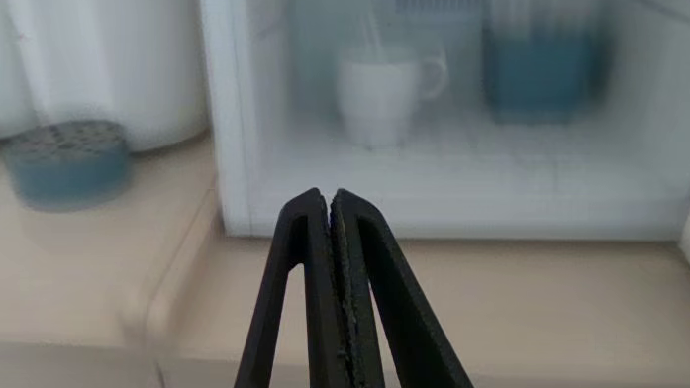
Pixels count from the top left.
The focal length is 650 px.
Side to side, the width of the blue container near [68, 163] is about 11.1 cm.
Side to side, the width of the white cup near [389, 79] is about 8.9 cm.
Relative to the camera, the blue container near [68, 163] sits at a depth of 60.1 cm.
From where the picture was taken, the white cup near [389, 79] is about 52.7 cm away.
